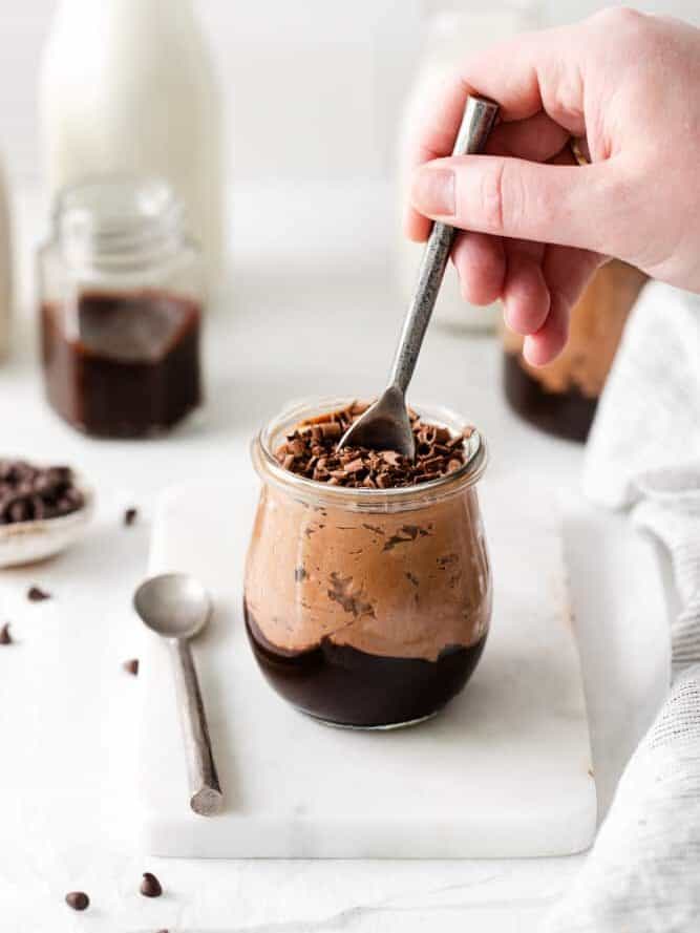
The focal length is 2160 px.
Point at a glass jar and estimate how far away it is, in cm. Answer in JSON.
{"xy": [367, 585], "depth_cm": 60.5}
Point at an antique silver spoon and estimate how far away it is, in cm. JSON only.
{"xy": [420, 311], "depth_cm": 62.6}
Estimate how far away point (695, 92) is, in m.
0.60
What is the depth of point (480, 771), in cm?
62.5
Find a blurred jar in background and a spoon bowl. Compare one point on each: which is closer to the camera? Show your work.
Blurred jar in background: pixel (121, 310), depth ≈ 82.5 cm
Spoon bowl: pixel (173, 605), depth ≈ 68.6 cm
Compare the depths: 68.6 < 82.5
Answer: spoon bowl
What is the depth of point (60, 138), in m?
0.89
